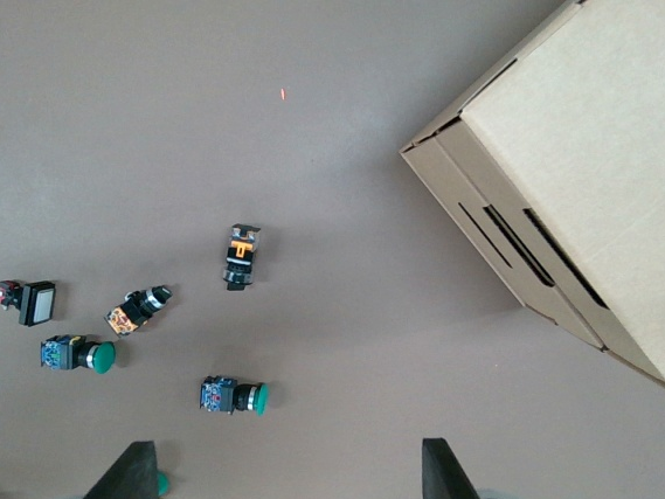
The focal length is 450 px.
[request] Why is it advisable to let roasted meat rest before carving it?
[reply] Resting allows the juices to redistribute, so that less liquid is lost when the meat is cut.
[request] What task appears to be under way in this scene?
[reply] The gripper appears to be positioned to pick up or sort the small components scattered nearby.
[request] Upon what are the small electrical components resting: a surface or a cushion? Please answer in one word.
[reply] Surface
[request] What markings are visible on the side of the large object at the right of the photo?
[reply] Dark, narrow slots
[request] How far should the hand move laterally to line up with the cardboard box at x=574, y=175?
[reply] 0.168 m right
